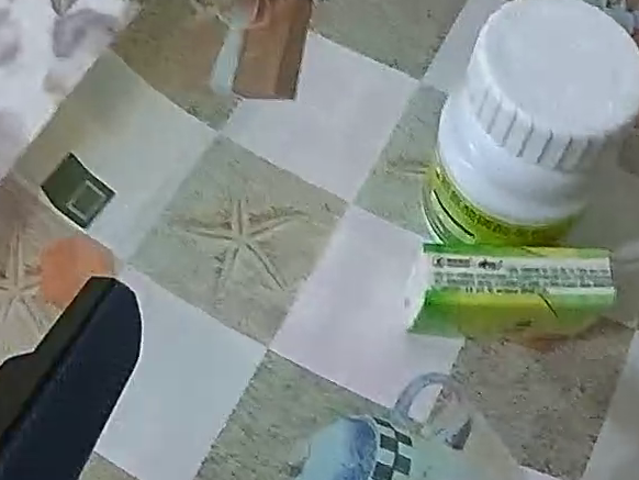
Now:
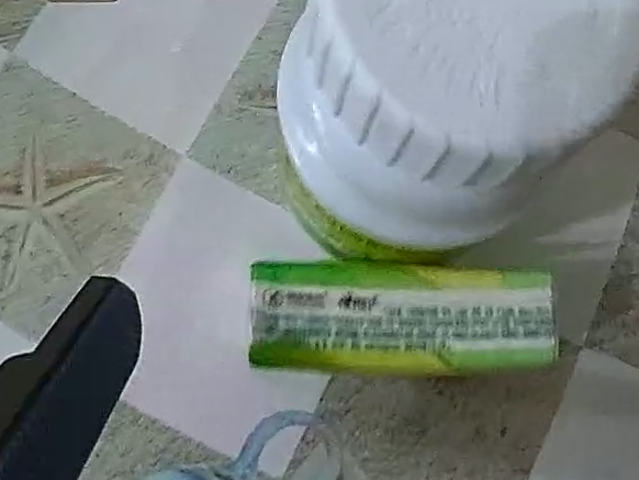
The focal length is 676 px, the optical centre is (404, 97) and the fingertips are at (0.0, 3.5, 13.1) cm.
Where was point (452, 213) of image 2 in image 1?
[550, 191]
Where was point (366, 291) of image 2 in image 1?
[495, 258]
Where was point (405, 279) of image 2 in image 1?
[519, 251]
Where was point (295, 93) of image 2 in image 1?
[454, 134]
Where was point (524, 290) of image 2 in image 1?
[593, 259]
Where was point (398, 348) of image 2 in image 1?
[517, 293]
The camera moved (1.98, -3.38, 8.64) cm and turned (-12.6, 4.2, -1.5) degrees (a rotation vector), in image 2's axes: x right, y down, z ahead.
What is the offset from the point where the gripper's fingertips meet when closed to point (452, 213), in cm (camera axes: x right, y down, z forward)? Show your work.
In image 1: (550, 191)
Lens distortion: small
Without the rotation = (550, 191) rotated by (12.6, -4.2, 1.5) degrees = (497, 44)
Parallax in y = 44 - 213 = -169 px
Pixels from centre = 44 - 97 = -53 px
Depth = (focal length * move down - pixels from centre * move ahead) / parallax = (676 * (-3.38) - (-53) * 8.64) / (-169) = (-2284.88 - (-457.92)) / (-169) = -1826.96 / (-169) = 10.8 cm
Right of the camera = (x - centre x) * depth / focal length = (452 - 404) * 10.8 / 676 = 0.8 cm
Down from the camera = (y - centre y) * depth / focal length = (213 - 97) * 10.8 / 676 = 1.9 cm
Offset = (right, down, depth) - fingertips = (0.8, 1.9, 10.8) - (0.0, 3.5, 13.1) = (0.8, -1.6, -2.3) cm
Between the fingers? no
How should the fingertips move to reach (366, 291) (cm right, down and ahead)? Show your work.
In image 1: (495, 258)
Lens distortion: small
Without the rotation = (495, 258) rotated by (12.6, -4.2, 1.5) degrees = (441, 107)
Parallax in y = 107 - 291 = -184 px
Pixels from centre = 107 - 97 = 10 px
Depth = (focal length * move down - pixels from centre * move ahead) / parallax = (676 * (-3.38) - 10 * 8.64) / (-184) = (-2284.88 - 86.4) / (-184) = -2371.28 / (-184) = 12.9 cm
Right of the camera = (x - centre x) * depth / focal length = (366 - 404) * 12.9 / 676 = -0.7 cm
Down from the camera = (y - centre y) * depth / focal length = (291 - 97) * 12.9 / 676 = 3.7 cm
Offset = (right, down, depth) - fingertips = (-0.7, 3.7, 12.9) - (0.0, 3.5, 13.1) = (-0.7, 0.2, -0.2) cm
Between the fingers? yes
